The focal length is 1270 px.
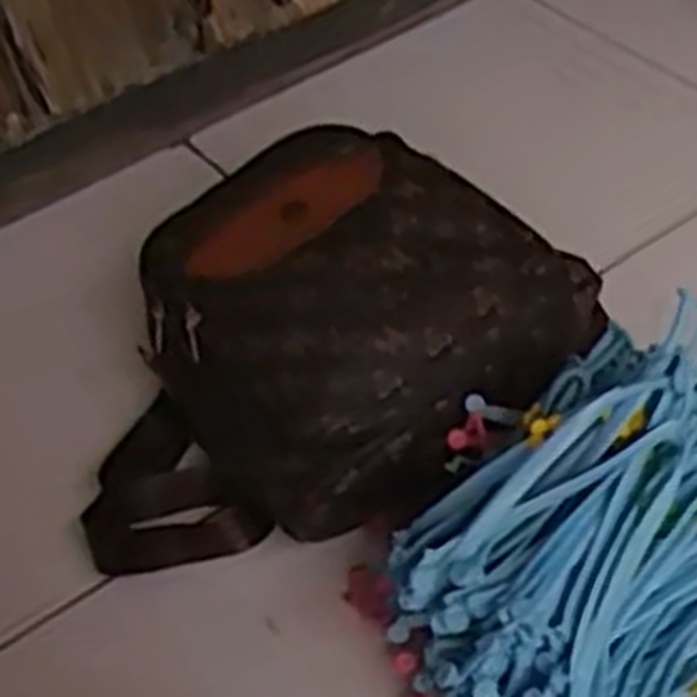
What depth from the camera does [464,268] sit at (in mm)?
788

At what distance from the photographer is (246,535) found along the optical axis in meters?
0.82

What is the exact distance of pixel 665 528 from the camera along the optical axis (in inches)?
25.59

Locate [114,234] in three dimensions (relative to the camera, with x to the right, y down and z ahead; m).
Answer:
(-0.202, -0.099, 1.125)

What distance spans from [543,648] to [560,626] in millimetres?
14

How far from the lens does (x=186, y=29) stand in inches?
44.28

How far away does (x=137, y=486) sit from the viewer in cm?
85.0

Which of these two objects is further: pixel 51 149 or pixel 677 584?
pixel 51 149

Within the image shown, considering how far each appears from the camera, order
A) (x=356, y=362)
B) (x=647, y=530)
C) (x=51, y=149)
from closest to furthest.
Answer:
(x=647, y=530), (x=356, y=362), (x=51, y=149)

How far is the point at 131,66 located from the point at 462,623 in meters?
0.64

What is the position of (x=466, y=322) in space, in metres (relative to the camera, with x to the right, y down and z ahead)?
(0.072, -0.016, 0.774)

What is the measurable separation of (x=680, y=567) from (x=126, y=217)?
64.3 centimetres

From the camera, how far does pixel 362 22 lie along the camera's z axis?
3.988 ft

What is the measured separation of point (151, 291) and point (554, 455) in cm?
32.8

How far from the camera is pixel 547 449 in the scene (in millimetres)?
661

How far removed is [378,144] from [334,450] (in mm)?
223

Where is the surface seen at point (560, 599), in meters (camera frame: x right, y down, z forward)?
(0.108, 0.128, 0.637)

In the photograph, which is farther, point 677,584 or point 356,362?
point 356,362

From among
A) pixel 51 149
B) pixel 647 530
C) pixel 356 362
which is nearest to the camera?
pixel 647 530

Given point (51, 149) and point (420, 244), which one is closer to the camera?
point (420, 244)

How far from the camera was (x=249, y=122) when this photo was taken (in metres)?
1.17

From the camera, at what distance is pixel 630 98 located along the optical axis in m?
1.11

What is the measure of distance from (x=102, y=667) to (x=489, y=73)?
63.1cm
